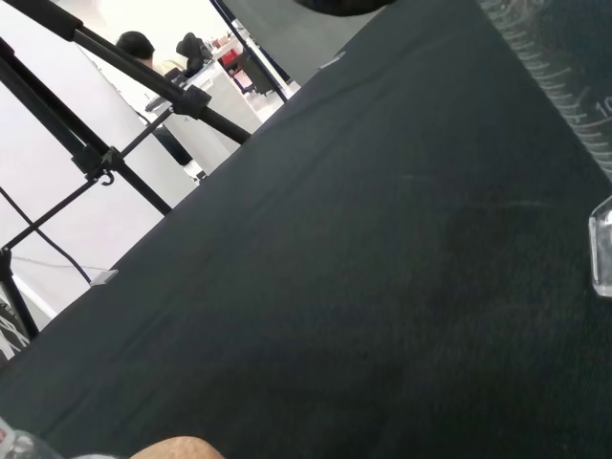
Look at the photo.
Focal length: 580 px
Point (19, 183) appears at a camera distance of 7.0 ft.
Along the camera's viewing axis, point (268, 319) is 0.9 ft out.
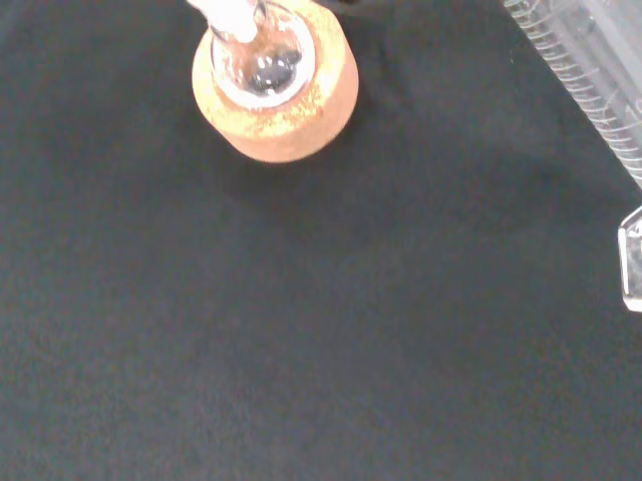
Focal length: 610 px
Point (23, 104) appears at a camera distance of 1.2 ft.
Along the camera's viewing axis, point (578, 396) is 0.8 ft out.
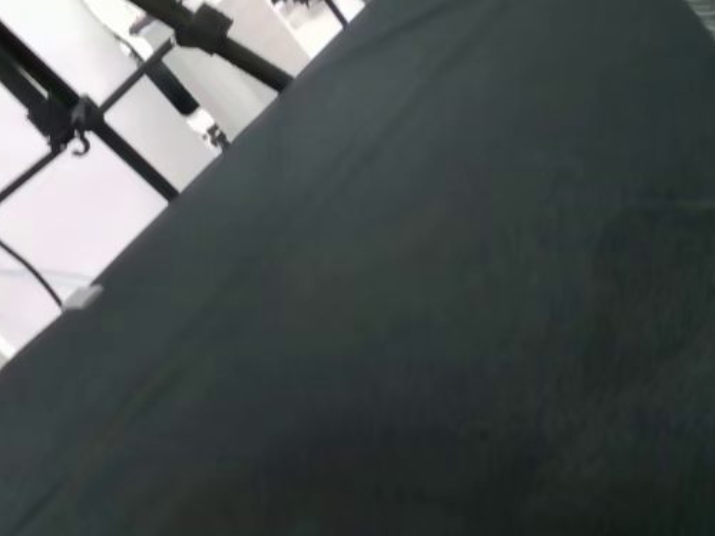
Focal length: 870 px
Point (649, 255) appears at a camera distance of 0.7 ft.
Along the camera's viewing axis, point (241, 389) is 1.1 ft out.
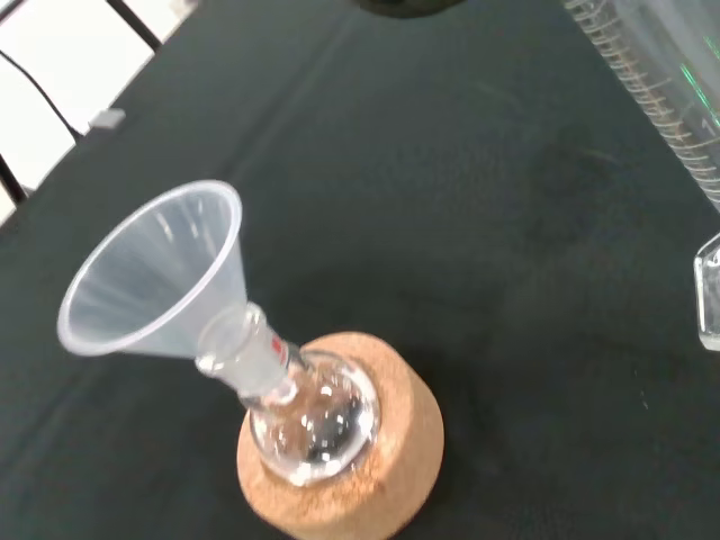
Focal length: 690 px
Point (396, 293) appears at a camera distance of 1.1 ft.
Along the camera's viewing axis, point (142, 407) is 1.2 ft out.
